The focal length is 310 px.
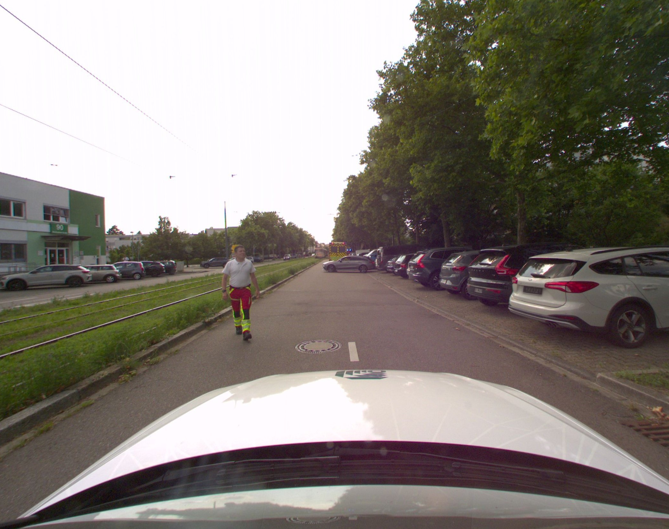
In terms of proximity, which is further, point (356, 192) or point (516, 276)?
point (356, 192)

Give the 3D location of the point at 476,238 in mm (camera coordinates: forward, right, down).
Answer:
(32738, 15569, -2813)

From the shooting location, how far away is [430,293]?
37.1 ft

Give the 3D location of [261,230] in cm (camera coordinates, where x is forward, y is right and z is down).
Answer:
(6820, -1544, -725)

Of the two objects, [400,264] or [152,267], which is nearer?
[400,264]

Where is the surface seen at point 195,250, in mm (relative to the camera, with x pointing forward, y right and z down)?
(54814, -23523, -2465)

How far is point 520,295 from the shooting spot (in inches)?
215

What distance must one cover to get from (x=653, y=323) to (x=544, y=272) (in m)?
1.63

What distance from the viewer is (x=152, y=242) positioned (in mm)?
46817

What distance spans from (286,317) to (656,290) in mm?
6942

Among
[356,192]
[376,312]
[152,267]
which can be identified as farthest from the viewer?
[152,267]

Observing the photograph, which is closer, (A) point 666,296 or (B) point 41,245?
(A) point 666,296

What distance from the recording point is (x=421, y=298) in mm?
10424

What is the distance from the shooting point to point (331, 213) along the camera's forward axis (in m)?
55.1

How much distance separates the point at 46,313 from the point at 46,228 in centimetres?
3083

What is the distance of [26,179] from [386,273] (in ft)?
114

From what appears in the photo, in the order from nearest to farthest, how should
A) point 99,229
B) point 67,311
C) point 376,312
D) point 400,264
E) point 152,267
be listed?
point 376,312, point 67,311, point 400,264, point 152,267, point 99,229

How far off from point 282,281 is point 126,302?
685 cm

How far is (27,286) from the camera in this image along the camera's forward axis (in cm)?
2091

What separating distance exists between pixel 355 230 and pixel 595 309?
65737 millimetres

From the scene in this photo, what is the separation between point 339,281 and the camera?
17379 mm

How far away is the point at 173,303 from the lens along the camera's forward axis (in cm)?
1044

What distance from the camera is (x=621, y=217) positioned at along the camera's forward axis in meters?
17.6
